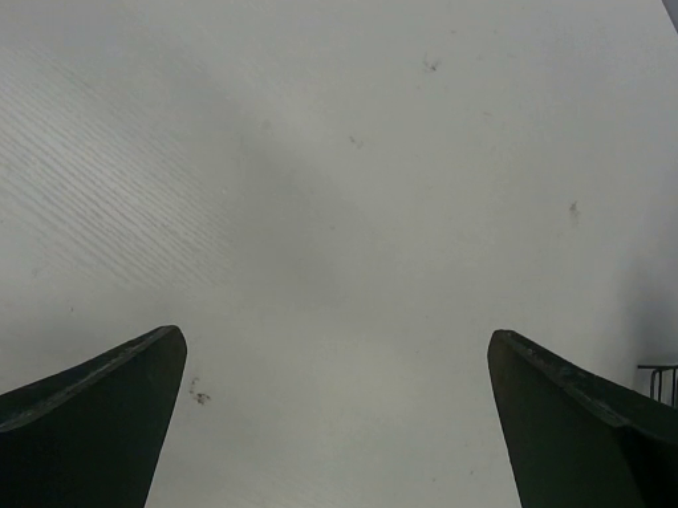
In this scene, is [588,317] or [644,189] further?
[644,189]

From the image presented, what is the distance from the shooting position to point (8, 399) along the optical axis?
0.285ft

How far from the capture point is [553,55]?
1.442 feet

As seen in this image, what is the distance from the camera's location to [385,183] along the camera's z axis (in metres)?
0.354

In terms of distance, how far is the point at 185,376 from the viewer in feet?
0.945

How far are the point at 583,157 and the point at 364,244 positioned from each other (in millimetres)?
247

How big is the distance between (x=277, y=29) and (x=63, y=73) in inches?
4.79

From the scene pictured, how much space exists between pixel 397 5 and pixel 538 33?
0.473 feet

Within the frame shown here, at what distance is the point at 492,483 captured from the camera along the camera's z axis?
412mm

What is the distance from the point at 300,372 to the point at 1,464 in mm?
257

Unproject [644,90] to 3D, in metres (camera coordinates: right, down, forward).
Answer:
(0.304, -0.162, 0.509)

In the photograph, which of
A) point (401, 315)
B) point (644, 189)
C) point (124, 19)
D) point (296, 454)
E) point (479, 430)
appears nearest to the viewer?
point (124, 19)

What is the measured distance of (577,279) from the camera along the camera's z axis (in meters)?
0.461

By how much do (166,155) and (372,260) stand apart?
0.144m

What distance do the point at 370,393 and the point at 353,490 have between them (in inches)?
2.62

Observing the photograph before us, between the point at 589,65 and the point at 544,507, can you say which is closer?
the point at 544,507

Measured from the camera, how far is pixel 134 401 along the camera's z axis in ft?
0.375

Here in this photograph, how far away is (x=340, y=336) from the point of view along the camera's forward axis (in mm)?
337

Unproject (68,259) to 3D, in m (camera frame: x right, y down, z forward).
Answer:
(-0.134, 0.003, 0.259)

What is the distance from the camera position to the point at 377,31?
34.9 centimetres

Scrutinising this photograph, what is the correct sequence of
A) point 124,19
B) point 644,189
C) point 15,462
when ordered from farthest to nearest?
point 644,189, point 124,19, point 15,462

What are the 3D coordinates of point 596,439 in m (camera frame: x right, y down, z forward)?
(0.044, 0.032, 0.085)

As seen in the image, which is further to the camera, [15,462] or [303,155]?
[303,155]
